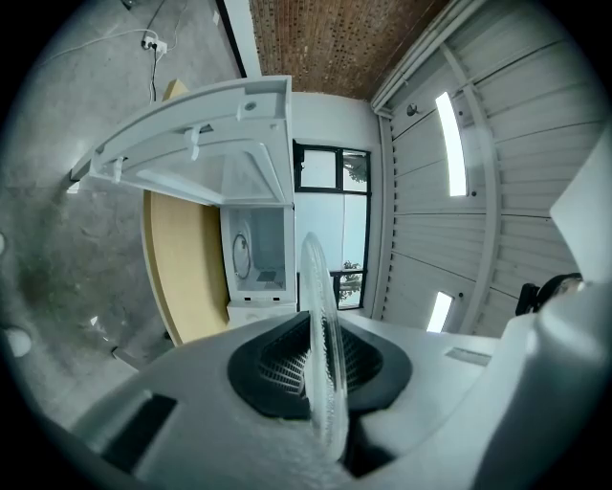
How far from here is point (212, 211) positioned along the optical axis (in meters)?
0.39

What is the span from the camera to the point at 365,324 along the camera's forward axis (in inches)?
3.13

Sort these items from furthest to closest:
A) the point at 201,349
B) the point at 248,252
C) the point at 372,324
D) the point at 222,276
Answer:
the point at 248,252 → the point at 222,276 → the point at 372,324 → the point at 201,349

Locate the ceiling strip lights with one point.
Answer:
[450,144]

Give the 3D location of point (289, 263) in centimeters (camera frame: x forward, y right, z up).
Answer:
(44.6, -5.6, -6.2)

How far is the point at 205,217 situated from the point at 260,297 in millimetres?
306

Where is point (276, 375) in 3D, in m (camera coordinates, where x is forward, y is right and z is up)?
(0.065, -0.017, -0.076)

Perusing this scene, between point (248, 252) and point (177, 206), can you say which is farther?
point (248, 252)

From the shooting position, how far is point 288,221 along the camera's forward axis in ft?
1.41

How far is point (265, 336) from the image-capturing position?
0.229 ft

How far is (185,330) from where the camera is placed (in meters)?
0.24

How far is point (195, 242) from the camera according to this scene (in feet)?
1.01

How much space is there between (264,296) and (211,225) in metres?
0.28

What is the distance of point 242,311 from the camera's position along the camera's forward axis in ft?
1.40

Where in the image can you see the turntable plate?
(326, 365)

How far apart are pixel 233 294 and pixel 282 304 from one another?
172 mm

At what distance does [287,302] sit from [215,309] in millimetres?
232

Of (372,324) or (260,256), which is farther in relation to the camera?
(260,256)

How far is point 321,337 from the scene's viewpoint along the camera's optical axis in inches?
3.73
